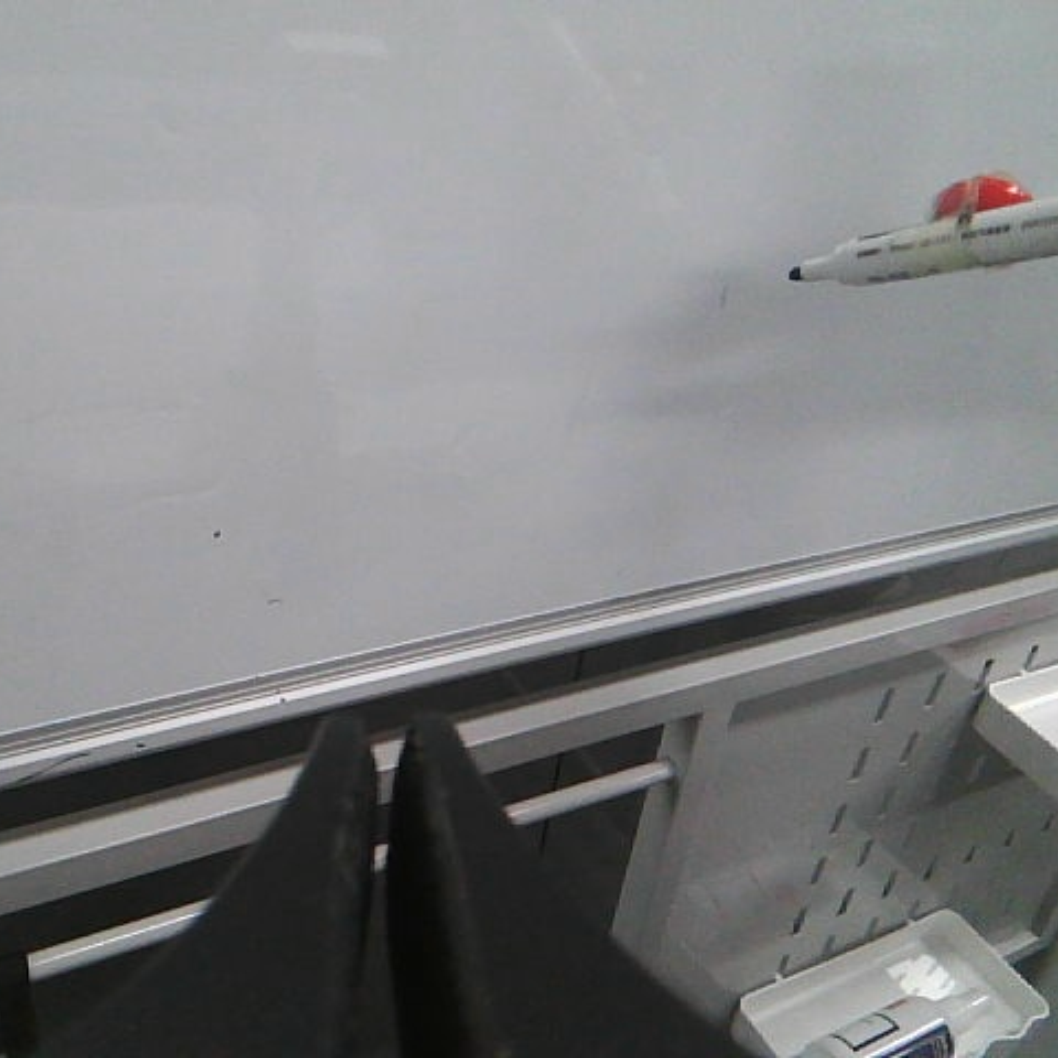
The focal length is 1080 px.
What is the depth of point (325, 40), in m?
0.279
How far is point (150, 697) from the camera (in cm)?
35.5
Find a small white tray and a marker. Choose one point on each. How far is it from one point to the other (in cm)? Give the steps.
Small white tray: at (933, 957), depth ≈ 72.8 cm
Marker: at (1045, 225), depth ≈ 27.7 cm
Difference across the image ≈ 42.7 cm
Depth difference = 72.8 - 27.7 = 45.1 cm
Total distance = √(difference across the image² + depth difference²) = √(42.7² + 45.1²) = 62.1 cm
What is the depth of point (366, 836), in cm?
8.8
